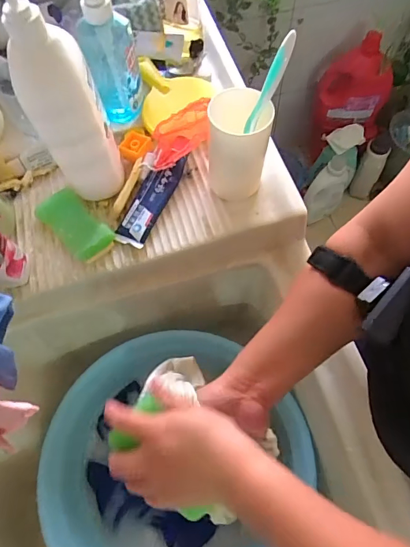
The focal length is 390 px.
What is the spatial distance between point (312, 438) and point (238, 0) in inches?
44.80

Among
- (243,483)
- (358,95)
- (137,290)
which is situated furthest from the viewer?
(358,95)

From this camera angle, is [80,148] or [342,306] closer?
[342,306]

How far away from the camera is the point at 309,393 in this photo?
478mm

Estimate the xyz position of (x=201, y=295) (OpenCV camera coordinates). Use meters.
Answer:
(-0.005, 0.033, 0.558)

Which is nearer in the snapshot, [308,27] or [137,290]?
[137,290]

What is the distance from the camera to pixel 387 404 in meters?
0.358

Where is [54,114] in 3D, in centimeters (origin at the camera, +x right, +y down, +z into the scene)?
(-15.4, -16.2, 40.1)

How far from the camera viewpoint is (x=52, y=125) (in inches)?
15.92

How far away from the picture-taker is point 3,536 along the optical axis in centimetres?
51.2

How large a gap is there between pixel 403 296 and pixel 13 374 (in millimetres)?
325

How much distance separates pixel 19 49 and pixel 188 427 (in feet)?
1.223

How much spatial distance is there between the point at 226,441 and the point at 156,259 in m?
0.234

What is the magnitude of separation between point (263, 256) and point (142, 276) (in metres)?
0.163

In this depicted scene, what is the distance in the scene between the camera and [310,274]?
15.20 inches

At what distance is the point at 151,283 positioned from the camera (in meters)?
0.508

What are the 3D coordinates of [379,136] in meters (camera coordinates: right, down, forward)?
(0.701, -0.547, 1.572)

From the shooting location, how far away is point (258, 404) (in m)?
0.386

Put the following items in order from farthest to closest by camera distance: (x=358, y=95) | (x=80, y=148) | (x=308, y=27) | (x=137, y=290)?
(x=358, y=95) > (x=308, y=27) > (x=137, y=290) > (x=80, y=148)

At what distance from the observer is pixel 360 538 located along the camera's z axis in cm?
27.1

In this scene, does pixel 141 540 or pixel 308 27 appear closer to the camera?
pixel 141 540

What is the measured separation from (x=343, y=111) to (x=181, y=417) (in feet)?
4.903

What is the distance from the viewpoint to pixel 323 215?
163.8cm
